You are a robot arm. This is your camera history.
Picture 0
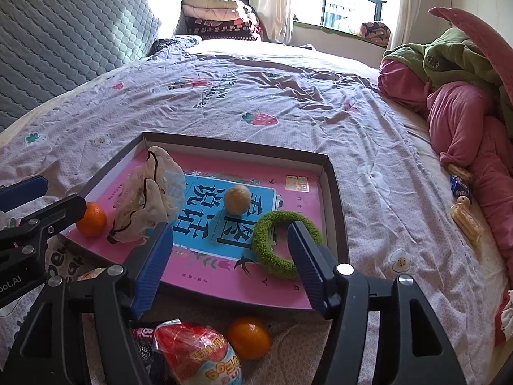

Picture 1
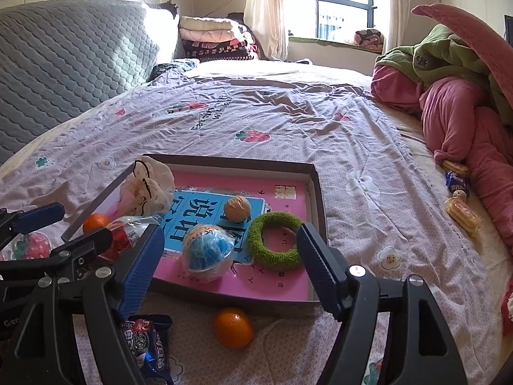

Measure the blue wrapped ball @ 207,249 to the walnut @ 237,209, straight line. 95 mm.
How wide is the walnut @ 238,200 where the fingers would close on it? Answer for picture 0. 31 mm.
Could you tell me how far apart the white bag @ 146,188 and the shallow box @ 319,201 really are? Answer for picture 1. 224 mm.
